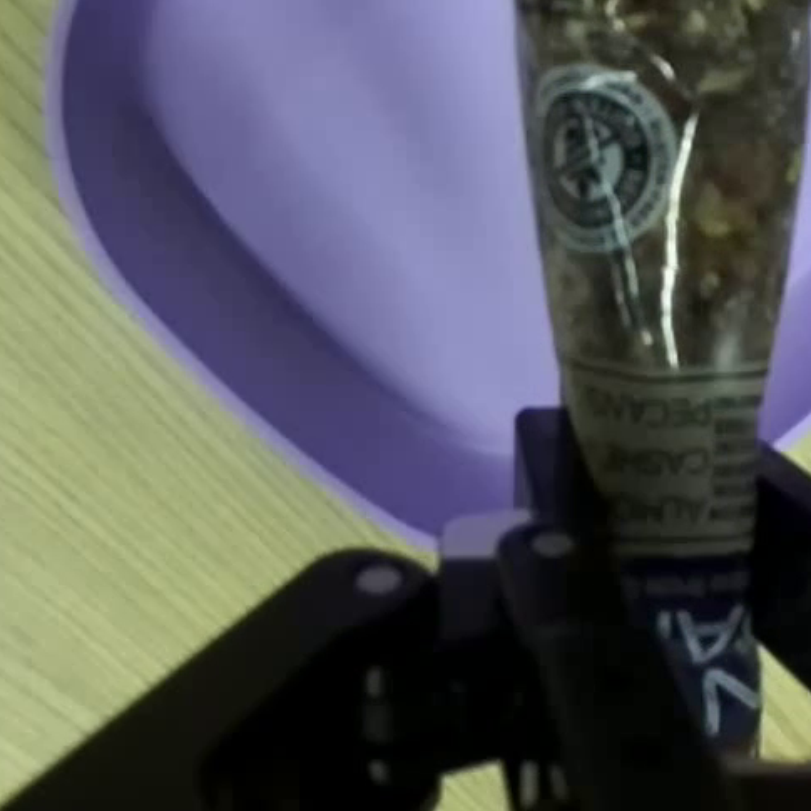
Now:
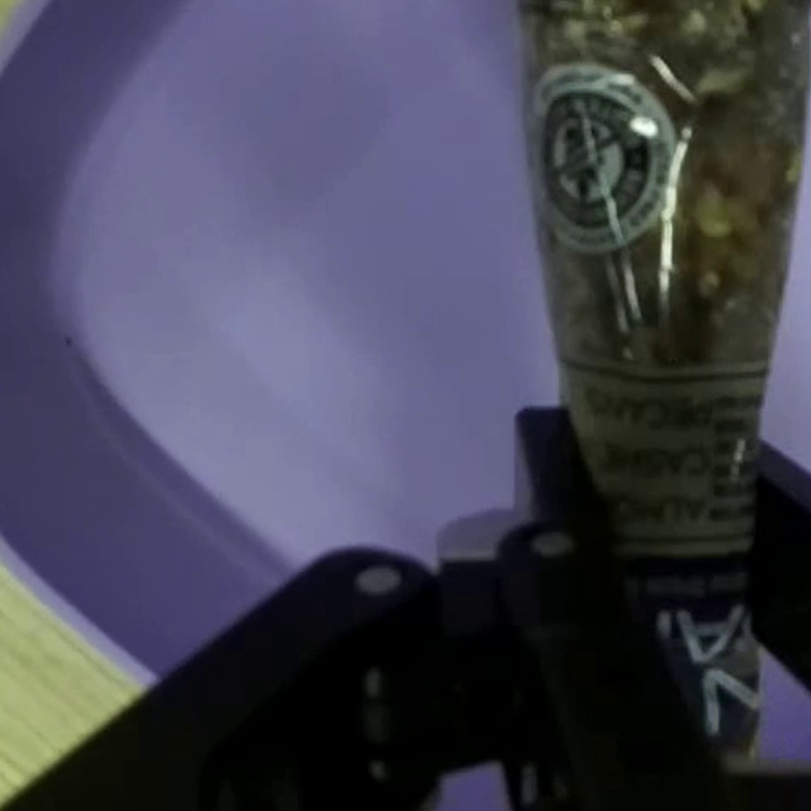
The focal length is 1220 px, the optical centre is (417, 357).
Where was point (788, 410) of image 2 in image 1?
hidden
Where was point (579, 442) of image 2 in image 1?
on the gripper
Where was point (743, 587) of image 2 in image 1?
on the gripper
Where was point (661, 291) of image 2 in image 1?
moved
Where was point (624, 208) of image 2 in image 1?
moved
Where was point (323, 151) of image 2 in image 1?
out of view
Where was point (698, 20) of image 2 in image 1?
moved
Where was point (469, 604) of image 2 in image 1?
on the gripper
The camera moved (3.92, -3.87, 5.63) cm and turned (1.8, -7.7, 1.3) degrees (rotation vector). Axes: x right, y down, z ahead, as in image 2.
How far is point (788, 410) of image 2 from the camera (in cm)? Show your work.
Same point in image 1: hidden, so can't triangulate
Depth ~ 22.3 cm
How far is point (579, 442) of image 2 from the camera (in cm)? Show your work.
Same point in image 1: it moves with the camera, so can't triangulate
Depth ~ 15.0 cm
